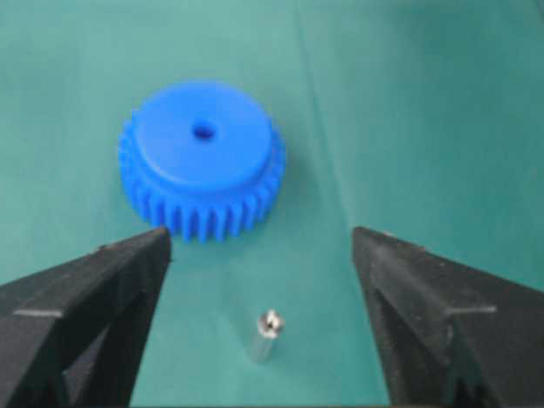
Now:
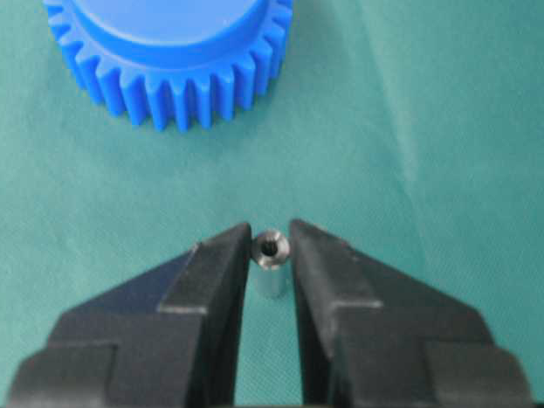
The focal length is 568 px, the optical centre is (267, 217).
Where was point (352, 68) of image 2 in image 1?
[325, 205]
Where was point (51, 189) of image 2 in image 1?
hidden
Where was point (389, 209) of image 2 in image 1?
[347, 305]
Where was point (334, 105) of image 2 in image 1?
[311, 230]
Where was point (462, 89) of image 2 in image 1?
[402, 224]
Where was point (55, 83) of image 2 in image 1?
[114, 203]
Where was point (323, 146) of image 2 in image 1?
[302, 258]
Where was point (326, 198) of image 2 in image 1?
[302, 295]
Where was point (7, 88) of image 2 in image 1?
[80, 205]
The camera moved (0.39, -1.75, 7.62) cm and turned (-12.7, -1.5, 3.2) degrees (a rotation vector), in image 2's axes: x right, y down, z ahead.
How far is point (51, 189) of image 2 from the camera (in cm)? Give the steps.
Match in image 1: hidden, so can't triangulate
Depth ≈ 18.4 cm
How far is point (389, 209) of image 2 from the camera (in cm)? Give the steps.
Match in image 1: (347, 305)
Lens distortion: small
Corrected for the turn = (347, 305) rotated by (12.7, 1.5, -3.2) degrees = (363, 174)
Disparity in y = 174 - 209 = -35 px
Pixels from centre = 174 - 217 = -43 px
Depth = (focal length × move down - pixels from centre × move ahead) / disparity = (568 × (-1.75) - (-43) × 7.62) / (-35) = (-994 - (-327.66)) / (-35) = -666.34 / (-35) = 19.0 cm
